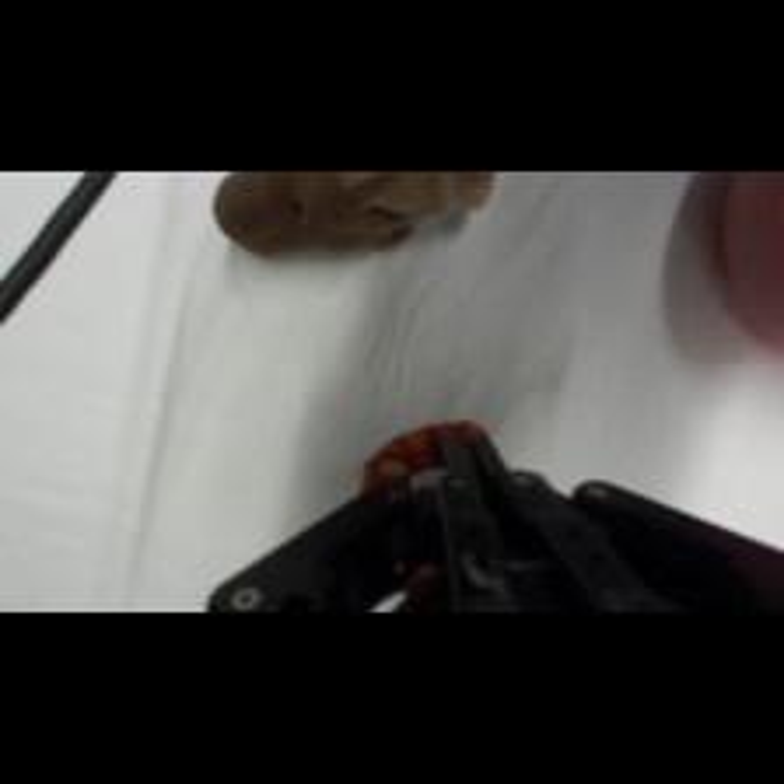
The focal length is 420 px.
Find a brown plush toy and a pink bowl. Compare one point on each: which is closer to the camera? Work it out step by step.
Brown plush toy: at (351, 208), depth ≈ 17.0 cm
Pink bowl: at (743, 246), depth ≈ 20.3 cm
Depths: 17.0 < 20.3
Closer: brown plush toy
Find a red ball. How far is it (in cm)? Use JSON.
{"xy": [418, 460], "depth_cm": 15.4}
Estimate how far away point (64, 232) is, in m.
0.209
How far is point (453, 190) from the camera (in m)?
0.172
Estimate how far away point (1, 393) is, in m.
0.222
